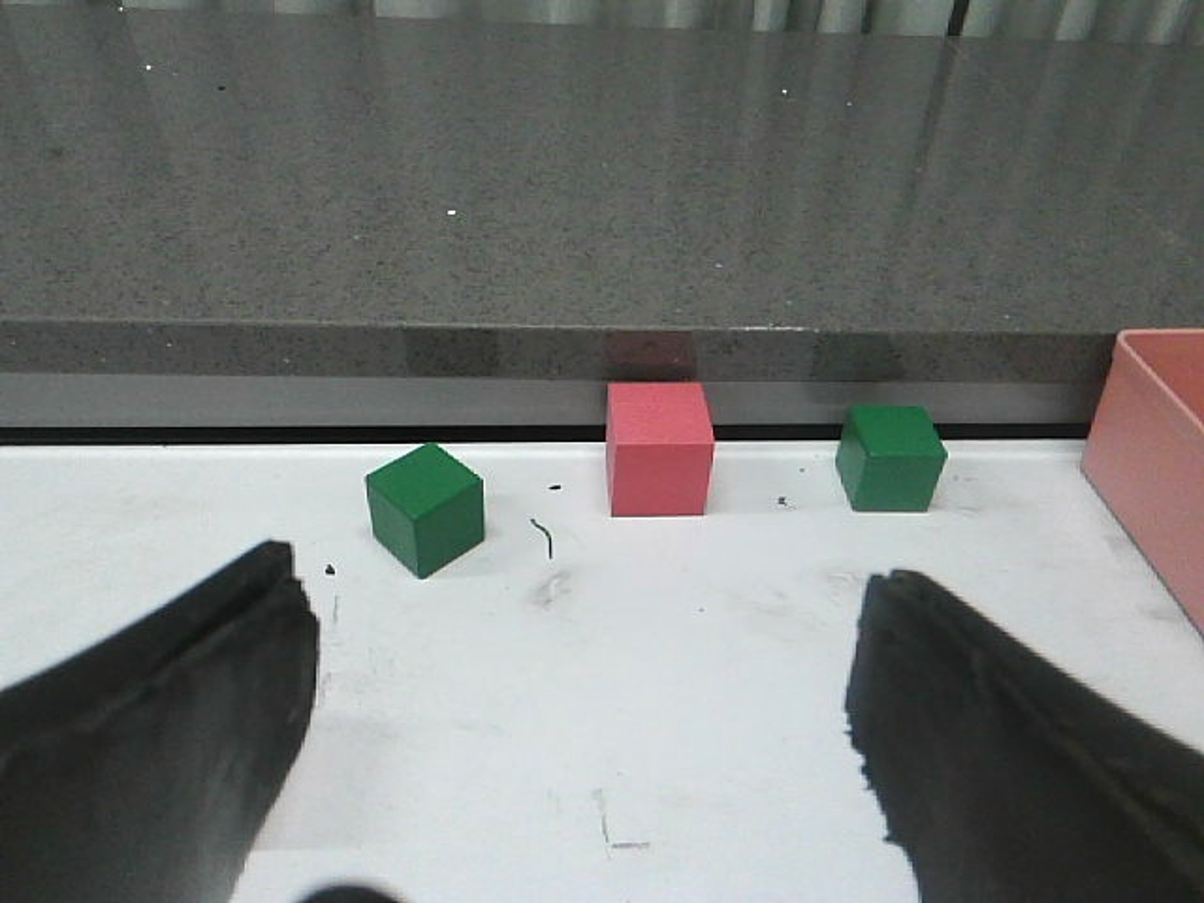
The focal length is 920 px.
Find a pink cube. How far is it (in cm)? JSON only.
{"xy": [659, 422], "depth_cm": 55.4}
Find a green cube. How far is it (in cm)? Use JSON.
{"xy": [424, 497], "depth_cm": 51.2}
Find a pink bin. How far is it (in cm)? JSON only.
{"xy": [1142, 459], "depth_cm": 55.4}
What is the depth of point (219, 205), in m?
0.672
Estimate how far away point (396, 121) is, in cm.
81.3
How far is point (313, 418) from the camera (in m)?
0.617
